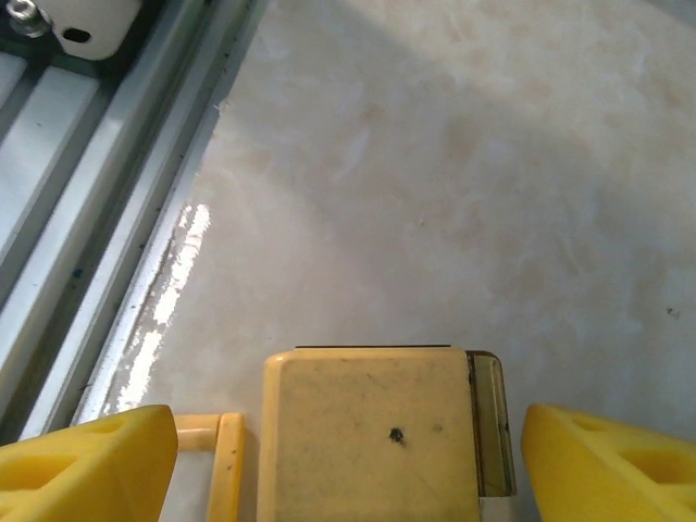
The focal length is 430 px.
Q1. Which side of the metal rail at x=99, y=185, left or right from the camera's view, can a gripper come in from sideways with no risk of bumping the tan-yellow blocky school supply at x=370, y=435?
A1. left

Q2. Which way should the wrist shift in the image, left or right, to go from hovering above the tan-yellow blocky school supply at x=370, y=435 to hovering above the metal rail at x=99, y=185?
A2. left

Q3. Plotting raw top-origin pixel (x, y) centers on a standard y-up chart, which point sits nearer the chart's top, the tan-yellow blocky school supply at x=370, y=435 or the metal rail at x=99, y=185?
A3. the tan-yellow blocky school supply

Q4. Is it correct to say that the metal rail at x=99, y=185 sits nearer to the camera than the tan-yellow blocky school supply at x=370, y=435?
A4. no

